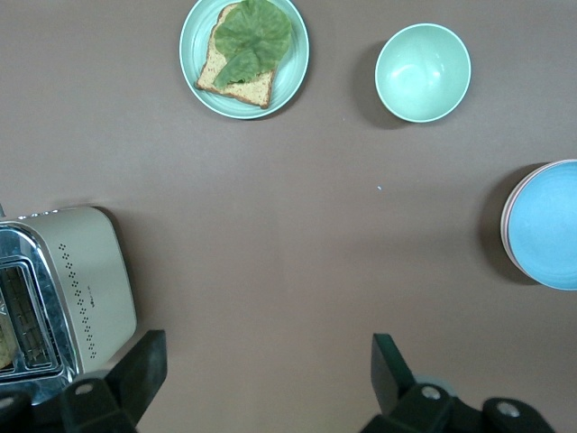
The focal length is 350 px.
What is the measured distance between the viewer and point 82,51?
1.843 ft

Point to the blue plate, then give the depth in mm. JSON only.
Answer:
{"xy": [550, 226], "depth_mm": 552}

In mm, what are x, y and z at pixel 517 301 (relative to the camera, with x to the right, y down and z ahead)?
(387, 140, 594)

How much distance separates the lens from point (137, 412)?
0.125 m

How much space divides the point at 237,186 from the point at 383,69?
291 mm

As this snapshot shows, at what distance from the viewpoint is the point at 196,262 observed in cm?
61.0

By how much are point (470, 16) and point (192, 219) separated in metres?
0.544

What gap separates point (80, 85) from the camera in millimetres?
570

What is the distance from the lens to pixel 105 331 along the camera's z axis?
1.708ft

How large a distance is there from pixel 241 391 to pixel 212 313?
16.0 cm

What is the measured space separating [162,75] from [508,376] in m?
0.785

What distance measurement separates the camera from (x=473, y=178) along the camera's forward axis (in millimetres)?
565

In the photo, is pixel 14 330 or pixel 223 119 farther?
pixel 223 119

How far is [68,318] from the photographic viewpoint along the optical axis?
1.485 feet

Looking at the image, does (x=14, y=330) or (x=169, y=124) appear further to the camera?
(x=169, y=124)

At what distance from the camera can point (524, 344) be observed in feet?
1.983

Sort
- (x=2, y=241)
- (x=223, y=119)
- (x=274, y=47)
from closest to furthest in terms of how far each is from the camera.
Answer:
(x=2, y=241) → (x=274, y=47) → (x=223, y=119)

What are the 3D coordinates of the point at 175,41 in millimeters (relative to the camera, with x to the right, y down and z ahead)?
(-185, -286, 553)
